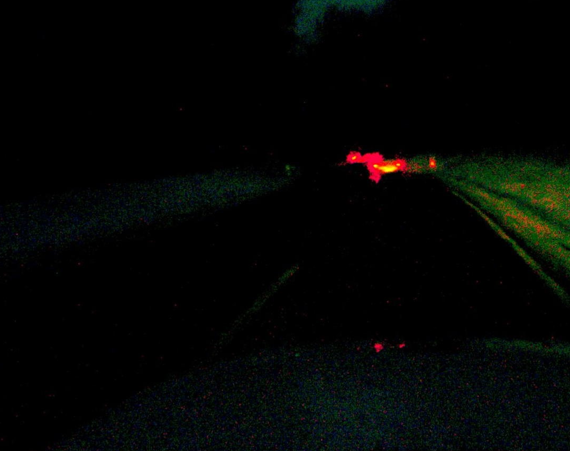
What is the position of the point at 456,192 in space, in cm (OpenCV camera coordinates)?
(530, -91, 1567)

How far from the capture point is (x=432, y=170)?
2976 cm

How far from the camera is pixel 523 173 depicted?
16.2m

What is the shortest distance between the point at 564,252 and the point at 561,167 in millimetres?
8505

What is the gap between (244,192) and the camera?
18.6 meters

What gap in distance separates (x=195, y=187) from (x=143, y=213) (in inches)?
242

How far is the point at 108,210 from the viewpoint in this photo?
502 inches

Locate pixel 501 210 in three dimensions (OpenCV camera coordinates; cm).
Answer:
(476, -23, 1090)

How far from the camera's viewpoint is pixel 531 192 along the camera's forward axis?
13007mm

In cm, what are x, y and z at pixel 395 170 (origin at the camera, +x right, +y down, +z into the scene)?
(565, -274, 2663)

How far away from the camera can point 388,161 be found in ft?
87.8

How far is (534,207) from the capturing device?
36.2ft

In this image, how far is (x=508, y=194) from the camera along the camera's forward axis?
534 inches

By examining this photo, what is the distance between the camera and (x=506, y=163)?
20.7 m
